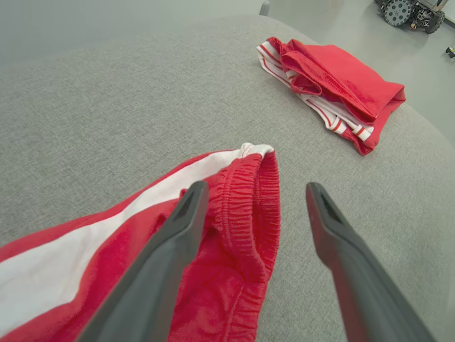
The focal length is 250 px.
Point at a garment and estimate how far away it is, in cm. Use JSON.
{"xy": [336, 85], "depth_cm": 29.2}
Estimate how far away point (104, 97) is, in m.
0.226
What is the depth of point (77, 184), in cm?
16.9
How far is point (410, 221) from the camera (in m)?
0.261
